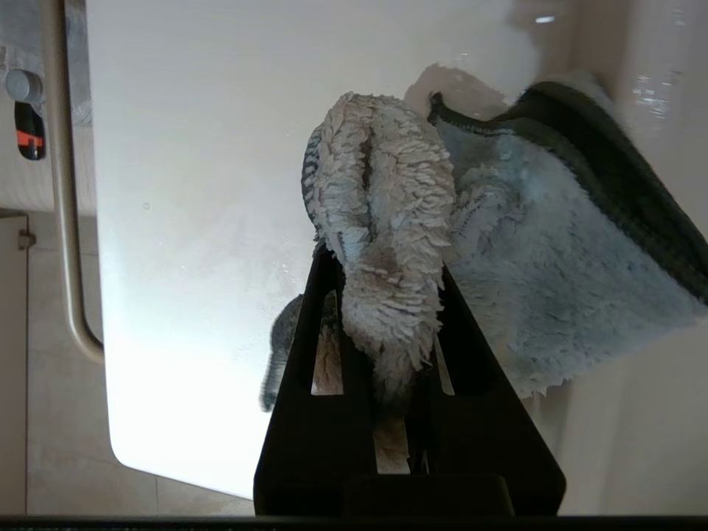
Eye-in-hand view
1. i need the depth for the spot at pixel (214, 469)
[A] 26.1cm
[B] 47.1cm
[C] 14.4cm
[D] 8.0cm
[A]
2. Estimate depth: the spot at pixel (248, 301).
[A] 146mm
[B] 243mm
[B]
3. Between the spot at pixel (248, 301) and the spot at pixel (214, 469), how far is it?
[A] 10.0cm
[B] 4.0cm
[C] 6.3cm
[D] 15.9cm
[A]
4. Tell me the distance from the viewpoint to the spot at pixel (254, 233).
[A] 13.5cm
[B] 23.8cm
[B]
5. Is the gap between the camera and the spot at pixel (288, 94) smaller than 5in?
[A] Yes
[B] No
[B]
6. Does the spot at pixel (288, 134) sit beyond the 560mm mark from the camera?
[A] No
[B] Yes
[A]
